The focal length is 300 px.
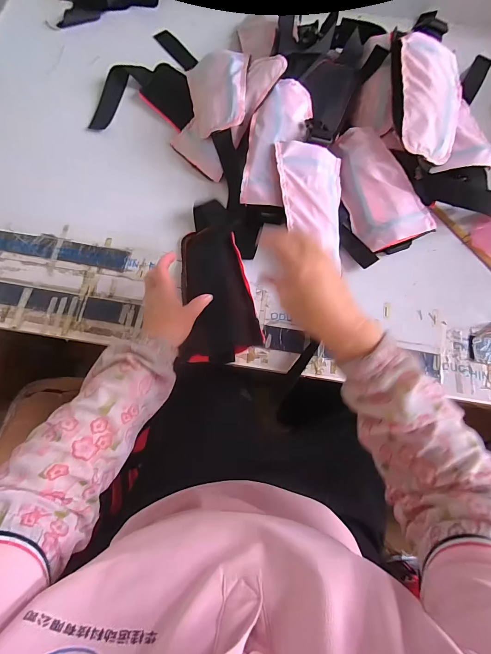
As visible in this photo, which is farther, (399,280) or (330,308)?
(399,280)

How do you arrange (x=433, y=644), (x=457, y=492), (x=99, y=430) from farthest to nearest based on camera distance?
1. (x=99, y=430)
2. (x=457, y=492)
3. (x=433, y=644)

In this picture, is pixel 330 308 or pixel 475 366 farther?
pixel 475 366

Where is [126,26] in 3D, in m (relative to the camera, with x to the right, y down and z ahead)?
(-0.281, -0.715, 0.723)

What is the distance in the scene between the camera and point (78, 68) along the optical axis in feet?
2.213

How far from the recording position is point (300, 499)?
423mm

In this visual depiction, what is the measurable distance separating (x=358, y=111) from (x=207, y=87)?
11.67 inches

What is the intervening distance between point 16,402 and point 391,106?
40.04 inches

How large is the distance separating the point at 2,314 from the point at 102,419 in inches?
13.09

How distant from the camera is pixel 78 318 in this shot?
0.508 m

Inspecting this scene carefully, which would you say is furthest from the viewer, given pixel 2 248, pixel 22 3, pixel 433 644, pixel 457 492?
pixel 22 3

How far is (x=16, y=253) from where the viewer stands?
549mm

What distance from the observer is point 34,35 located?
70.1 cm

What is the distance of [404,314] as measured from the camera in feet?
1.685

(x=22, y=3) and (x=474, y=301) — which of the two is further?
(x=22, y=3)

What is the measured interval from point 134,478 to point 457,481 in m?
0.459

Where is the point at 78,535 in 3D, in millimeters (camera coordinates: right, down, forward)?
(-160, 201, 293)

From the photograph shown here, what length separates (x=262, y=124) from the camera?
20.96 inches

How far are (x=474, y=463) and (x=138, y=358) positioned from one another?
0.352m

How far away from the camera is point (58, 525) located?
0.276 metres

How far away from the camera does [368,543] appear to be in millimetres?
457

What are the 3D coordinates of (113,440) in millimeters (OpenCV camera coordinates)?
(-147, 127, 339)

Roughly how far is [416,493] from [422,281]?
14.57 inches
